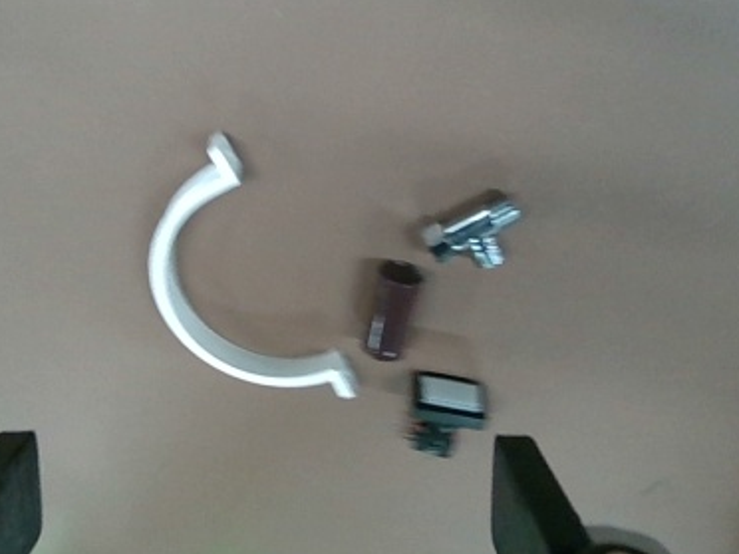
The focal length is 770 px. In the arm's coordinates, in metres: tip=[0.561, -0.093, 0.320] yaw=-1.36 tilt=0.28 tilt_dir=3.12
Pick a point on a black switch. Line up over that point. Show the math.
Black switch: pixel (447, 404)
Going straight down, the gripper lands at: (331, 98)
Gap right in the picture: about 0.077 m
Gap up in the picture: about -0.206 m
Picture right, in the arm's axes = (cos(yaw), sin(yaw)) = (cos(-1.36), sin(-1.36)) = (0.209, -0.978)
Picture up, in the arm's axes = (-sin(yaw), cos(yaw)) = (0.978, 0.209)
Move = gap right * picture right + gap up * picture up = 0.077 * (0.209, -0.978) + (-0.206) * (0.978, 0.209) = (-0.185, -0.118) m
Goal = tip + move = (0.561, -0.093) + (-0.185, -0.118) = (0.376, -0.211) m
Distance to move = sqrt((-0.185)^2 + (-0.118)^2) = 0.219 m
Lined up already (within 0.02 m)? 0.219 >= 0.02, so no
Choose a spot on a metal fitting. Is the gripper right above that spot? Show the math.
Metal fitting: pixel (473, 231)
Going straight down, the gripper lands at: (331, 98)
Gap right in the picture: about 0.087 m
Gap up in the picture: about -0.080 m
Picture right, in the arm's axes = (cos(yaw), sin(yaw)) = (cos(-1.36), sin(-1.36)) = (0.209, -0.978)
Picture up, in the arm's axes = (-sin(yaw), cos(yaw)) = (0.978, 0.209)
Move = gap right * picture right + gap up * picture up = 0.087 * (0.209, -0.978) + (-0.080) * (0.978, 0.209) = (-0.060, -0.102) m
Goal = tip + move = (0.561, -0.093) + (-0.060, -0.102) = (0.501, -0.195) m
Distance to move = sqrt((-0.060)^2 + (-0.102)^2) = 0.118 m
Lined up (within 0.02 m)? 0.118 >= 0.02, so no
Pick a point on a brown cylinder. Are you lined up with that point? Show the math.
Brown cylinder: pixel (390, 308)
Going straight down, the gripper lands at: (331, 98)
Gap right in the picture: about 0.037 m
Gap up in the picture: about -0.132 m
Picture right, in the arm's axes = (cos(yaw), sin(yaw)) = (cos(-1.36), sin(-1.36)) = (0.209, -0.978)
Picture up, in the arm's axes = (-sin(yaw), cos(yaw)) = (0.978, 0.209)
Move = gap right * picture right + gap up * picture up = 0.037 * (0.209, -0.978) + (-0.132) * (0.978, 0.209) = (-0.121, -0.064) m
Goal = tip + move = (0.561, -0.093) + (-0.121, -0.064) = (0.440, -0.157) m
Distance to move = sqrt((-0.121)^2 + (-0.064)^2) = 0.137 m
Lined up (within 0.02 m)? 0.137 >= 0.02, so no
